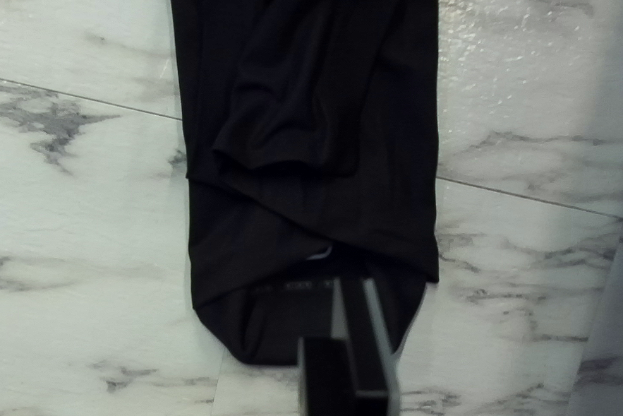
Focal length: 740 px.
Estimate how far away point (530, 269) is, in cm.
60.9
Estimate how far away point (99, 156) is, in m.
0.525
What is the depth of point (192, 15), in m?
0.507
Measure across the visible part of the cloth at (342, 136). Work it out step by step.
Real size: about 18.6 cm
Edge pixels: (185, 136), (436, 136)
Apparent size = 436 - 185 = 251 px
